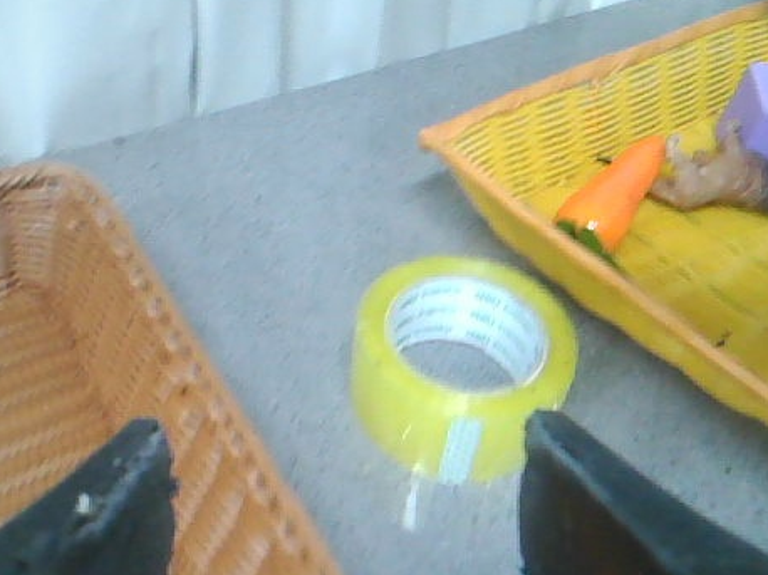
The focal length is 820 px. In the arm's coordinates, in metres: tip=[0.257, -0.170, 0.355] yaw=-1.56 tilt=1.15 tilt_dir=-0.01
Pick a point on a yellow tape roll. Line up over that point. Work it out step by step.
Yellow tape roll: at (453, 435)
Going straight down, the gripper lands: below the picture
Offset right in the picture ~ 0.071 m
Offset up in the picture ~ 0.162 m
Picture right, in the arm's axes = (cos(yaw), sin(yaw)) = (cos(-1.56), sin(-1.56)) = (0.011, -1.000)
Picture up, in the arm's axes = (-sin(yaw), cos(yaw)) = (1.000, 0.011)
Move = offset right * picture right + offset up * picture up = 0.071 * (0.011, -1.000) + 0.162 * (1.000, 0.011) = (0.163, -0.069) m
Target = tip + move = (0.257, -0.170) + (0.163, -0.069) = (0.420, -0.239) m
Length of the move = sqrt(0.163**2 + (-0.069)**2) = 0.177 m
Lined up already (within 0.02 m)? 0.177 >= 0.02, so no
